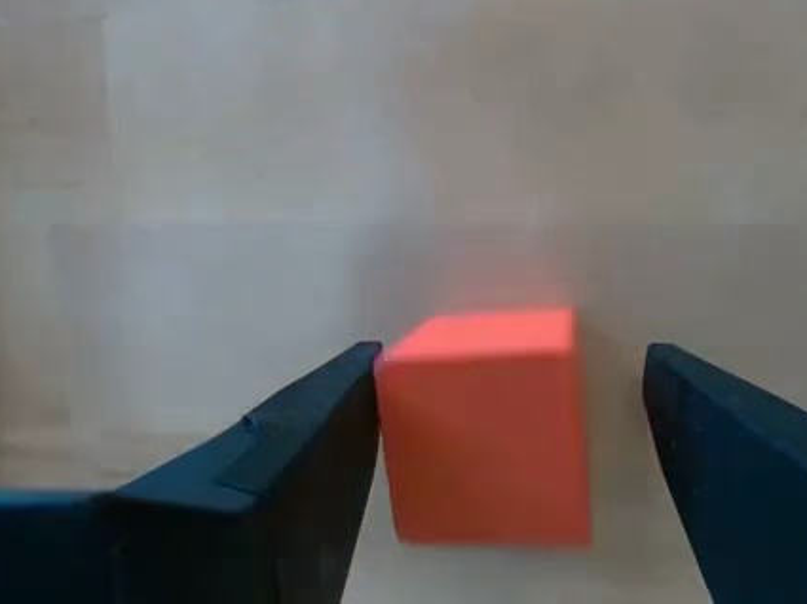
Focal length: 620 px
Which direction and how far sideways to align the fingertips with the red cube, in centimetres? left 0.8cm
